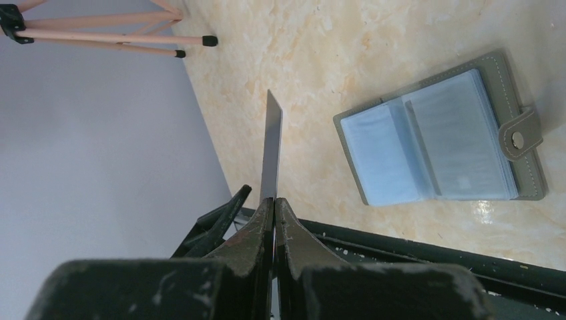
* **z offset the spot at (121, 242) from the spot at (434, 291):** 0.677 m
* **farther-by the spot at (199, 79) vs the spot at (302, 129):** 0.287 m
* **nearer item, the spot at (452, 99) vs the spot at (529, 118):** The spot at (529, 118)
* **3D distance between the spot at (121, 242) and the spot at (473, 65):** 0.783 m
* **straight-line distance the spot at (434, 291) to the spot at (199, 79):** 0.728 m
* **depth at the spot at (473, 65):** 0.197 m
